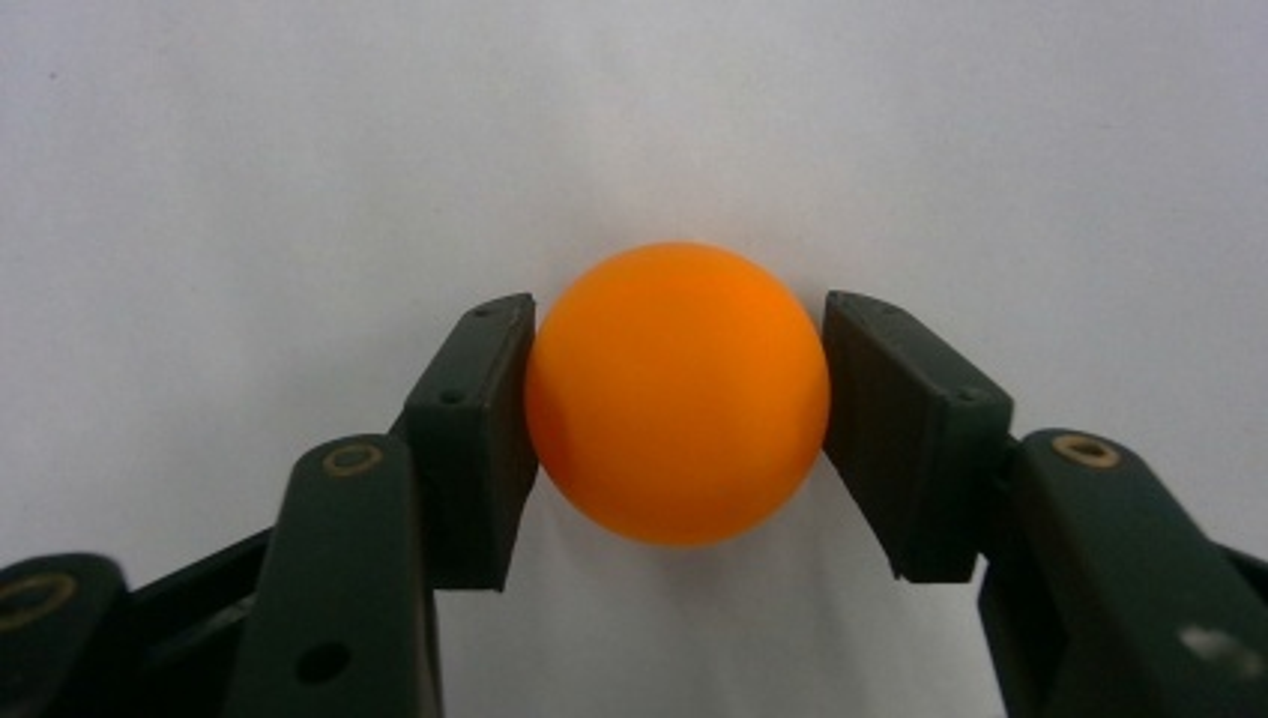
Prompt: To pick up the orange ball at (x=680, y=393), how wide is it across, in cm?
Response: 3.7

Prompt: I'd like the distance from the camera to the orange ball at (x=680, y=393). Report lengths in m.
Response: 0.074

